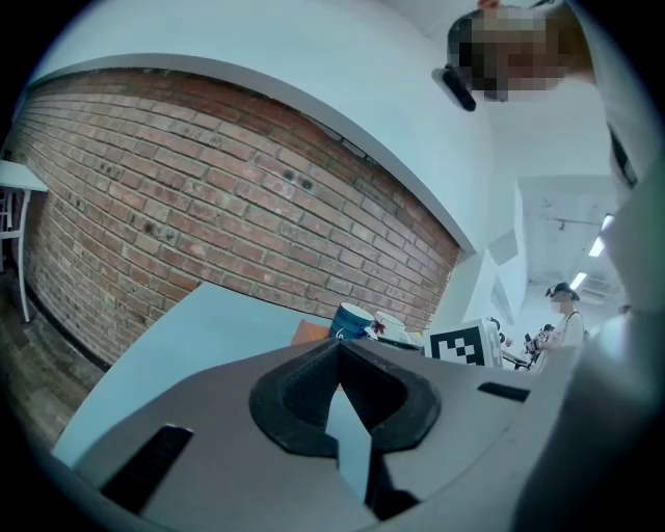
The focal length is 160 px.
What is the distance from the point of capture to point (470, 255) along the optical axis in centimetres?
85.0

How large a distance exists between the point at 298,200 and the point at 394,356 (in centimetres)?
53.2

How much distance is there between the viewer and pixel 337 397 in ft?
0.78

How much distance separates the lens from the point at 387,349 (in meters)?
0.09

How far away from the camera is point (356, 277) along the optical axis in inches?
25.30

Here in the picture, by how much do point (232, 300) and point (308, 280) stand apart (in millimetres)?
263

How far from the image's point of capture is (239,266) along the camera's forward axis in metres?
0.47

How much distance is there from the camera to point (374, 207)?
2.039ft

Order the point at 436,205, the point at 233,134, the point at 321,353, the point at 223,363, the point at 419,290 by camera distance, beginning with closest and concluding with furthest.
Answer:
the point at 321,353, the point at 223,363, the point at 233,134, the point at 436,205, the point at 419,290

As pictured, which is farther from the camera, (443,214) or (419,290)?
(419,290)

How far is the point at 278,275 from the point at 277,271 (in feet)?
0.05

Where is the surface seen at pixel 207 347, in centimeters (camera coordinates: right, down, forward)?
(-22.2, 14.5, 21.2)

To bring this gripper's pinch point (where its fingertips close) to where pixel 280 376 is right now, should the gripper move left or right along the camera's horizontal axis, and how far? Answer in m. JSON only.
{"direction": "left", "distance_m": 0.032}

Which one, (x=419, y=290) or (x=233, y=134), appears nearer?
(x=233, y=134)

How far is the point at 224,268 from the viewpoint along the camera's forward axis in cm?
45.4

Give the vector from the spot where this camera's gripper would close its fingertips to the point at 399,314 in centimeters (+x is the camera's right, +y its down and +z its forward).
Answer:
(34.0, 21.1, 67.2)

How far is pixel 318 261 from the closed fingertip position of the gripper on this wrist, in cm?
46.9

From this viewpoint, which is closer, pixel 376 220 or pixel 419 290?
pixel 376 220

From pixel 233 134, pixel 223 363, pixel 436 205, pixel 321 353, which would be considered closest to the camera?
pixel 321 353

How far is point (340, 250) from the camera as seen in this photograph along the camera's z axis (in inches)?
23.44

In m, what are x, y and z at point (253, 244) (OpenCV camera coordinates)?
(-0.265, -0.066, 0.477)

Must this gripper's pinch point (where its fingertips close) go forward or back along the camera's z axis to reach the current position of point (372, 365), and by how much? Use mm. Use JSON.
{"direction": "back", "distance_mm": 36}

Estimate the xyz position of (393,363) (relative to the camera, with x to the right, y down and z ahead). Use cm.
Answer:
(3.1, 5.2, 7.2)

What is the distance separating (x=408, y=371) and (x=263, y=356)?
7.8 cm

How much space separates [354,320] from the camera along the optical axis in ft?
0.83

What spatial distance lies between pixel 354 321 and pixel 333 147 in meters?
0.60

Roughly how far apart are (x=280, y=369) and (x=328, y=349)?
0.115ft
